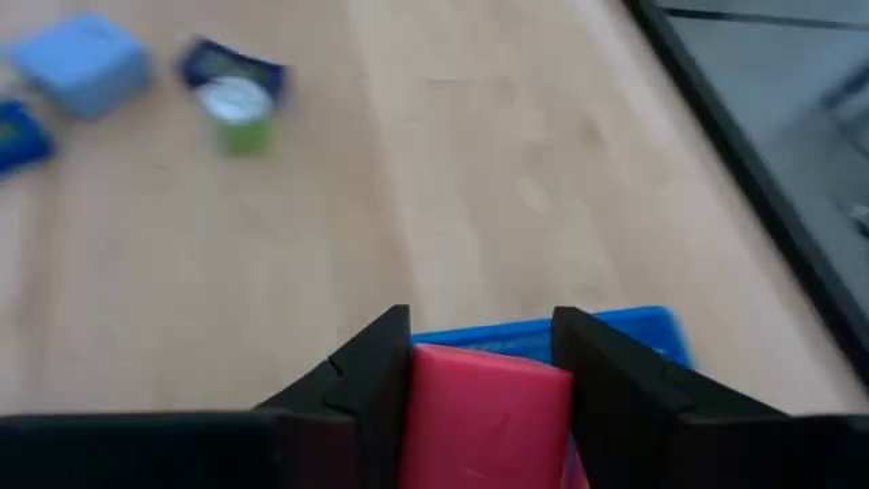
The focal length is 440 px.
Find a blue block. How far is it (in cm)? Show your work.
Position in the image: (83, 60)
Endpoints: (44, 89), (129, 34)
Size in pixels = √((129 − 44)² + (89 − 34)²) = 101 px
Physical size ≈ 5.7 cm
Depth = focal length × physical size / size in pixels = 440 × 5.7 / 101 = 24.8 cm
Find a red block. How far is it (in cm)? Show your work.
Position in the image: (486, 427)
Endpoints: (408, 416), (567, 432)
Size in pixels = √((567 − 408)² + (432 − 416)²) = 160 px
Physical size ≈ 3.0 cm
Depth = focal length × physical size / size in pixels = 440 × 3.0 / 160 = 8.2 cm
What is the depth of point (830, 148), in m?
1.964
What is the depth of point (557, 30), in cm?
41.4
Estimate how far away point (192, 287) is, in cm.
23.3
